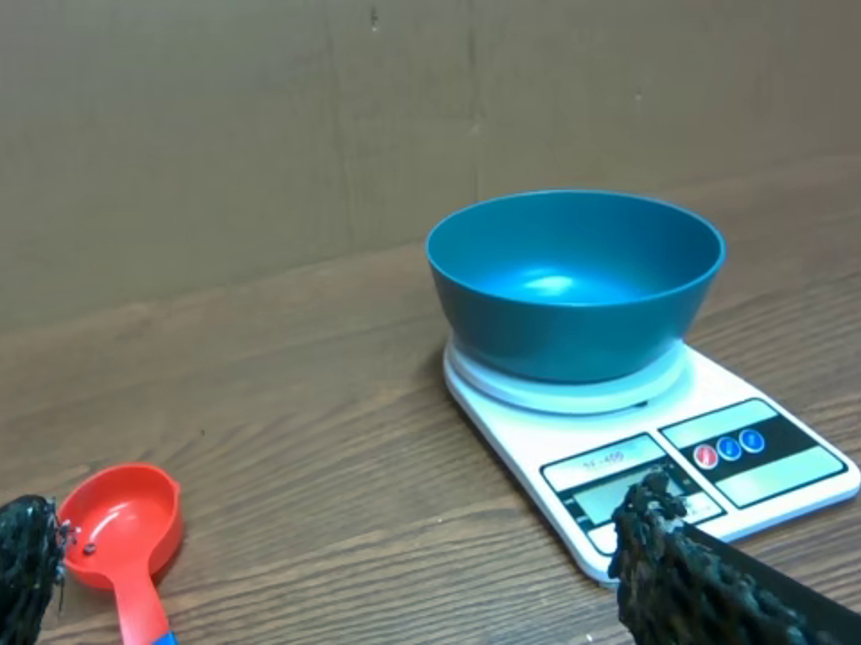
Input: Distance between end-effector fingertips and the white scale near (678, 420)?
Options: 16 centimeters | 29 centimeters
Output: 29 centimeters
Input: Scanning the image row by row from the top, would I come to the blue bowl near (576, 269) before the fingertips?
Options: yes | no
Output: yes
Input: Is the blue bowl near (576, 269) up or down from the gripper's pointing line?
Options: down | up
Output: down
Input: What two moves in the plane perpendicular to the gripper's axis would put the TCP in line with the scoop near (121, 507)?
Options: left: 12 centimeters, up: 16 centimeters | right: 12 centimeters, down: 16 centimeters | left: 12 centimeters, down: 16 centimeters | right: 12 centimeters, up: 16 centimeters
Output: left: 12 centimeters, down: 16 centimeters
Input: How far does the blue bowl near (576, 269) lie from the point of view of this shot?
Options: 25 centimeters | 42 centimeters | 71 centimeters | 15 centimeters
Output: 42 centimeters
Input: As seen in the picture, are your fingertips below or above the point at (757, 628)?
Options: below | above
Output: above
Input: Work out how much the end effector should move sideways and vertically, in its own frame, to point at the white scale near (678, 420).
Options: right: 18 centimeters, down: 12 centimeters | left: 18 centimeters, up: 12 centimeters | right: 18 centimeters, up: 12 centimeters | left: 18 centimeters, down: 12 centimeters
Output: right: 18 centimeters, down: 12 centimeters
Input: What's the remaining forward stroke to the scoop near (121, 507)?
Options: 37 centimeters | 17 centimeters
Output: 17 centimeters
